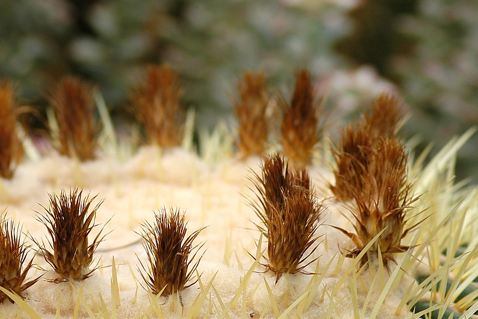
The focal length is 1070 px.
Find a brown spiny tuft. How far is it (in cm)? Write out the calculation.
Pixel: (381, 203)
Endpoints: (372, 262), (391, 139)
Span in the image = √((391 − 372)² + (262 − 139)²) = 124 px
Real span ≈ 3.9 cm
Distance from the camera = focal length × real span / span in the image = 1070 × 3.9 / 124 = 33.7 cm
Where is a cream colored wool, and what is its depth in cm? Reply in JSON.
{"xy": [116, 291], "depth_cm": 32.3}
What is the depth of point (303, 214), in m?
0.327
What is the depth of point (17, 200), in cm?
41.5
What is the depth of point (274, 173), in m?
0.344
